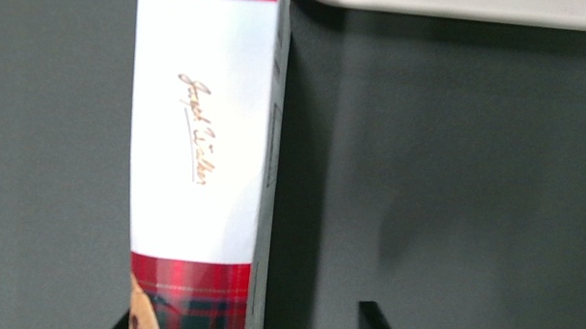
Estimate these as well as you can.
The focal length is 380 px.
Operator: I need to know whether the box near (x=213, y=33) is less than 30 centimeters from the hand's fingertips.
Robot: yes
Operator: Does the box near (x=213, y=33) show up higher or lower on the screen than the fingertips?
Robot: higher
